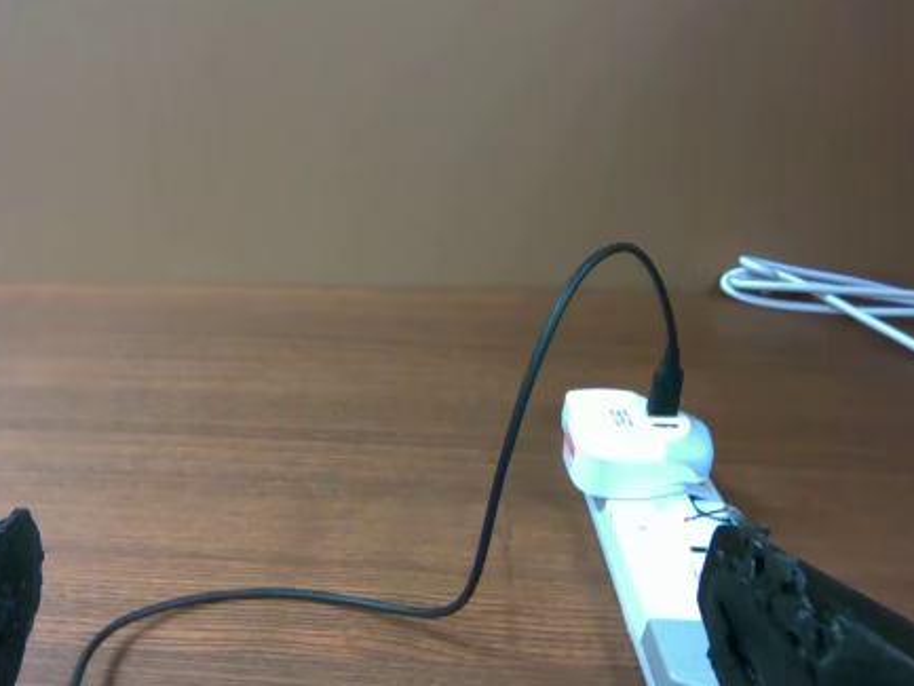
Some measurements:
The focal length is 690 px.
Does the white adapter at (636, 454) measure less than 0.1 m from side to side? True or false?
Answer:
True.
